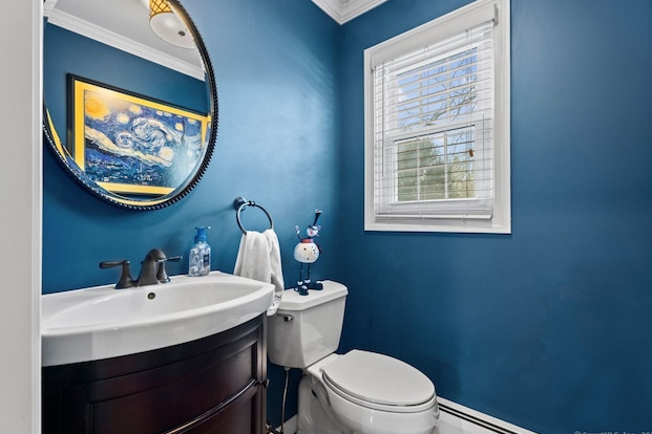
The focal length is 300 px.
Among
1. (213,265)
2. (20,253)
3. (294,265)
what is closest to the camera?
(20,253)

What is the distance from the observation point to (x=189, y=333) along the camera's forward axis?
69 centimetres

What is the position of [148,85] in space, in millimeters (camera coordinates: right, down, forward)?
(-652, -485, 1105)

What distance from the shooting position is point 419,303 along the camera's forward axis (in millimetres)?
1604

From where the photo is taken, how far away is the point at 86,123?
0.96 m

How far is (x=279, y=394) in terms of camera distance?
4.94 ft

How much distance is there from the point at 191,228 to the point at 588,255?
5.16 feet

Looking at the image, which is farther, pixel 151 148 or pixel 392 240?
pixel 392 240

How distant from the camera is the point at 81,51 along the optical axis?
96 centimetres

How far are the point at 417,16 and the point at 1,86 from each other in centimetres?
181

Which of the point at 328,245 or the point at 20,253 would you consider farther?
the point at 328,245

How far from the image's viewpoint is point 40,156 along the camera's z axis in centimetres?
36

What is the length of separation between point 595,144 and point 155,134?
66.1 inches

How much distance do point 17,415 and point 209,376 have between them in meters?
0.47

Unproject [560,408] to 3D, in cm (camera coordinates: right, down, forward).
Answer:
(96, 78, 122)

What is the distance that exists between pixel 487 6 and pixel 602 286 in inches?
51.4

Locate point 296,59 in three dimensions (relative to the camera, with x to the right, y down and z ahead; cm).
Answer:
(-16, -88, 166)

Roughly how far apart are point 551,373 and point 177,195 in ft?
5.51

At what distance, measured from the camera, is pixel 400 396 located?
111 centimetres

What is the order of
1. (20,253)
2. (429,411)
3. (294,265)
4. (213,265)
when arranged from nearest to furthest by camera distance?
1. (20,253)
2. (429,411)
3. (213,265)
4. (294,265)

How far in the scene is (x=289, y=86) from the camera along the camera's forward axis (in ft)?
5.31

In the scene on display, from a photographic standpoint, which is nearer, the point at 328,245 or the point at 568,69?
the point at 568,69

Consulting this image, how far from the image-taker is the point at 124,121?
104cm
